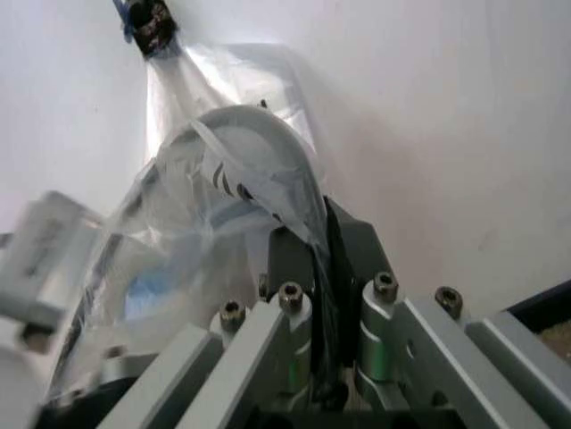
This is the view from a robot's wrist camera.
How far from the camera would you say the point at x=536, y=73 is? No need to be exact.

Close to 37cm.

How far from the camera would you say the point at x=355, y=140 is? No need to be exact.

Close to 40cm.

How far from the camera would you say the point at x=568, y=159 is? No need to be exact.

Close to 40cm.

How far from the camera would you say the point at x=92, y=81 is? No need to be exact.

Close to 40cm.

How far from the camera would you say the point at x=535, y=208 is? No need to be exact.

Close to 42cm.

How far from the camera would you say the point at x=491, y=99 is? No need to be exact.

Close to 38cm.

